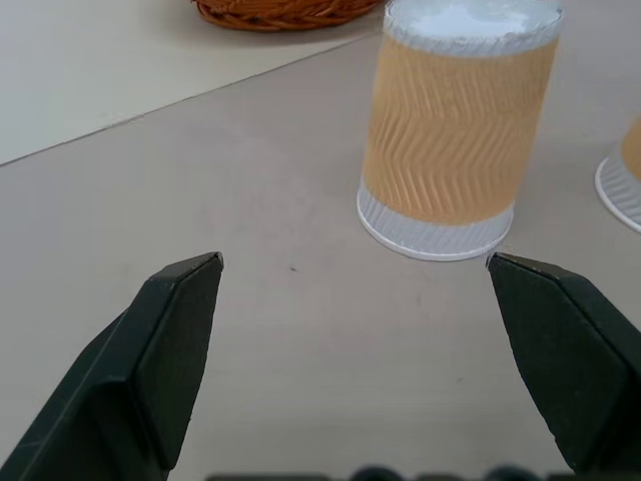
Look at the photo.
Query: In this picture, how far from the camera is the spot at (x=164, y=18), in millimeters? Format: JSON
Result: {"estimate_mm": 371}
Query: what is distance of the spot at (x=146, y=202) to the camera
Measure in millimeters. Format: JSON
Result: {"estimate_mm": 201}
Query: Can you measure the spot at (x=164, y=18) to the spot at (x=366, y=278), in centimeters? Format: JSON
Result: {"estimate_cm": 35.0}
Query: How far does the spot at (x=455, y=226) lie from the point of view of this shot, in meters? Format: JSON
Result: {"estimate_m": 0.156}
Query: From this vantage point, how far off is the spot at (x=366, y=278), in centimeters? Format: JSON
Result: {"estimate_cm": 16.3}
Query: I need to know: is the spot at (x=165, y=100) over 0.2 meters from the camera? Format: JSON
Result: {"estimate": true}
